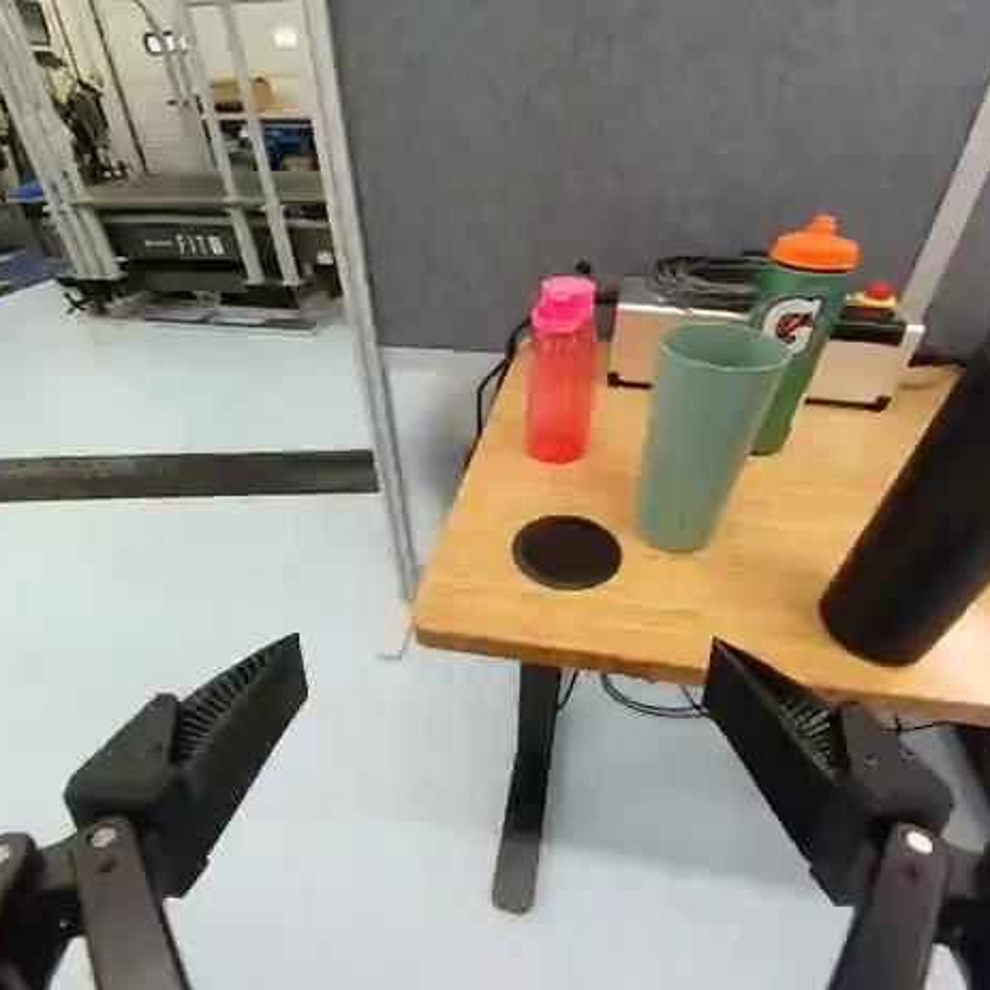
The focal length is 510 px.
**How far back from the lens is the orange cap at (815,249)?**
438 mm

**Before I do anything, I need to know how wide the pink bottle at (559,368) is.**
62 mm

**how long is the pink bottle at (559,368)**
179 mm

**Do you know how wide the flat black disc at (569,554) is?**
93 mm

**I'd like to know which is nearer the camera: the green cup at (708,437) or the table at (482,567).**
the green cup

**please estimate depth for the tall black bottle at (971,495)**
266 mm

